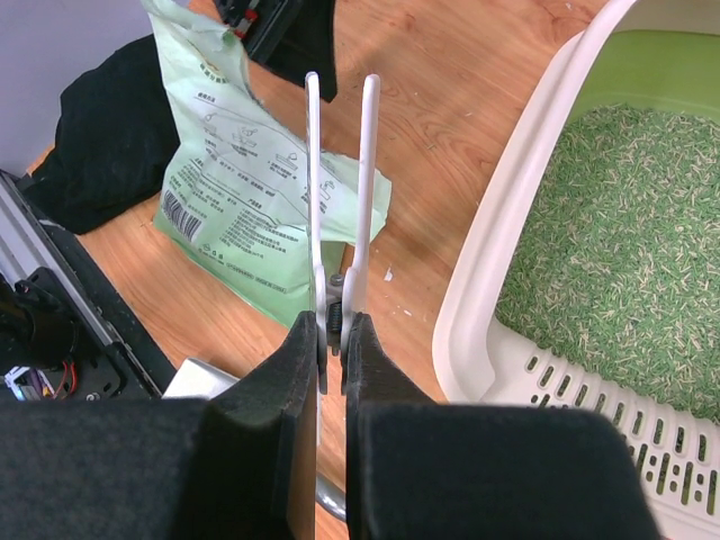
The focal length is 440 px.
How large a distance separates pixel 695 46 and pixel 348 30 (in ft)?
1.154

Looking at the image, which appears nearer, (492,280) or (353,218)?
(492,280)

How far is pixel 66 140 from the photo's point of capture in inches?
20.92

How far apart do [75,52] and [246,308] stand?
0.458 meters

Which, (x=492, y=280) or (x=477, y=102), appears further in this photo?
(x=477, y=102)

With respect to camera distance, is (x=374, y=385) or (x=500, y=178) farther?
(x=500, y=178)

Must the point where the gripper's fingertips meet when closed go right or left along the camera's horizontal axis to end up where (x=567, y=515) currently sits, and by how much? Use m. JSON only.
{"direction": "right", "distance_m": 0.020}

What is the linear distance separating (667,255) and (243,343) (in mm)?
402

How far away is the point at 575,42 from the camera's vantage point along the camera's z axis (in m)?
0.356

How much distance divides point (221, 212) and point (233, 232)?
0.028m

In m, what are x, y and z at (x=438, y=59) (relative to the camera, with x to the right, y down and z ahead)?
(0.091, -0.233, 0.487)

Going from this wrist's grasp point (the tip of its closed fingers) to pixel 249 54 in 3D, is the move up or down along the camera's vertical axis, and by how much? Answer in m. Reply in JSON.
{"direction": "up", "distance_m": 0.162}

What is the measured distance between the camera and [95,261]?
529 millimetres

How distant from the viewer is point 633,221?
1.258ft

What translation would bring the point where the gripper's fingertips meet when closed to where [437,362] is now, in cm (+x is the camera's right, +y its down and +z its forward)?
(6.5, 5.1, 17.2)

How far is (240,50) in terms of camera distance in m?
0.319

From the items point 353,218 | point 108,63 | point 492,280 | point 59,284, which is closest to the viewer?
point 492,280

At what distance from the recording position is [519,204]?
29.2 cm

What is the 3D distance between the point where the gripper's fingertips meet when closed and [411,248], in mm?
297

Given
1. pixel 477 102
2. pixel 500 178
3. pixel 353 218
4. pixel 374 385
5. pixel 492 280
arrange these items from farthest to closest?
1. pixel 477 102
2. pixel 353 218
3. pixel 500 178
4. pixel 492 280
5. pixel 374 385

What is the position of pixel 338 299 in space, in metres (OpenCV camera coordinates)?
(-0.006, 0.010, 0.132)

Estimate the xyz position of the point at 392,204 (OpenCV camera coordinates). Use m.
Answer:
(0.037, -0.065, 0.455)

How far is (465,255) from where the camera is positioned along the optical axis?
339 mm

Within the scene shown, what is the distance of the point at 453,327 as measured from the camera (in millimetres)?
320

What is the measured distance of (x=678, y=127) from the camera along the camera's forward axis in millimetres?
392

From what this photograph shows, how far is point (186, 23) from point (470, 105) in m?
0.284

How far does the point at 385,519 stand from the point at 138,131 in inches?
22.29
